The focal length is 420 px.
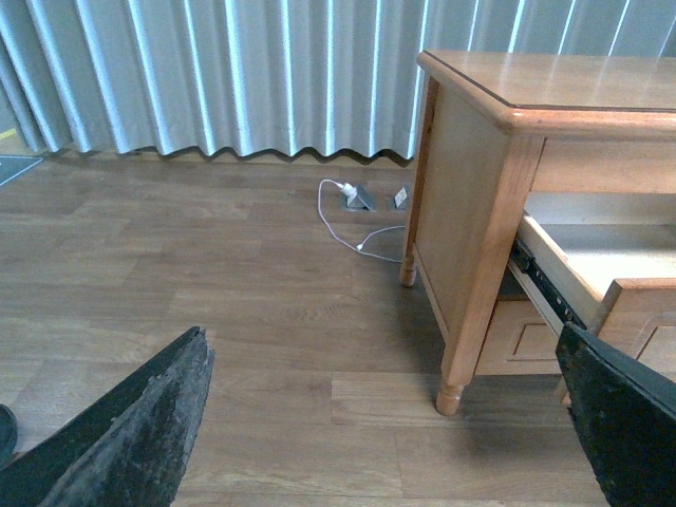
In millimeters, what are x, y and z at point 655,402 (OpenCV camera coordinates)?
(54, 24, 71)

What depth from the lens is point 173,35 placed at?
145.0cm

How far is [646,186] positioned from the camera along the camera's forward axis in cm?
46.4

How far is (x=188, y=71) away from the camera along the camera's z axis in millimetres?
1511

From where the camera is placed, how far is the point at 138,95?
61.76 inches

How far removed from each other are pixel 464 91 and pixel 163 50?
52.89 inches

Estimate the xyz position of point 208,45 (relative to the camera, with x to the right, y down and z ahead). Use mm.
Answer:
(-451, -749, 1465)

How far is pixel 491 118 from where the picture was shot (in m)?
0.426

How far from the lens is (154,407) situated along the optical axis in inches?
2.90

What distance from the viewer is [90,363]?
797 mm

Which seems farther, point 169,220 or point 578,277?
point 169,220

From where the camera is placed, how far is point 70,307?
3.069 feet

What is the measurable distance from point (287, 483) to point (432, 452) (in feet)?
0.741

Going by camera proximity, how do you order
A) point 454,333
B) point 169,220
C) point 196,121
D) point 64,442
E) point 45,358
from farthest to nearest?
point 196,121 > point 169,220 > point 45,358 > point 454,333 > point 64,442

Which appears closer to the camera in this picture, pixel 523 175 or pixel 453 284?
pixel 523 175

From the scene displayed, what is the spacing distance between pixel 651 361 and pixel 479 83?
1.120 feet

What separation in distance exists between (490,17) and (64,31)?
1435 millimetres
